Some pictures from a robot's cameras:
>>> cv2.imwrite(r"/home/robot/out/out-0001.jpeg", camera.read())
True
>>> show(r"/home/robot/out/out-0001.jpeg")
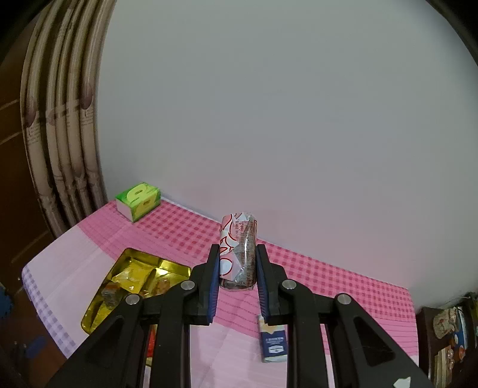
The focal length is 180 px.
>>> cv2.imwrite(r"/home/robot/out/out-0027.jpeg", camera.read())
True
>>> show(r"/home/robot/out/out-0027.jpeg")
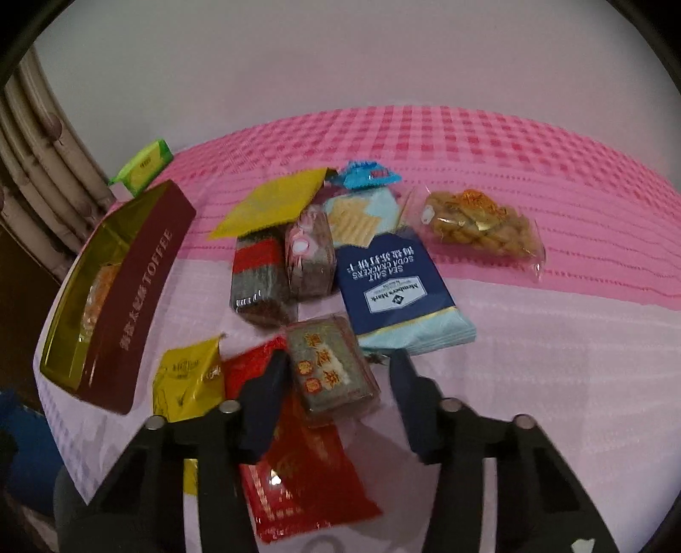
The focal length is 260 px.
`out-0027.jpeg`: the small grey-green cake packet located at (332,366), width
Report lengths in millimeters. 31
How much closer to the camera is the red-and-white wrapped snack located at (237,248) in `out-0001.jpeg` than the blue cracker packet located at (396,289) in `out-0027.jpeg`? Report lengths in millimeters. 23
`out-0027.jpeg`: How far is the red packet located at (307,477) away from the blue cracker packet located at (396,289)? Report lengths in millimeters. 100
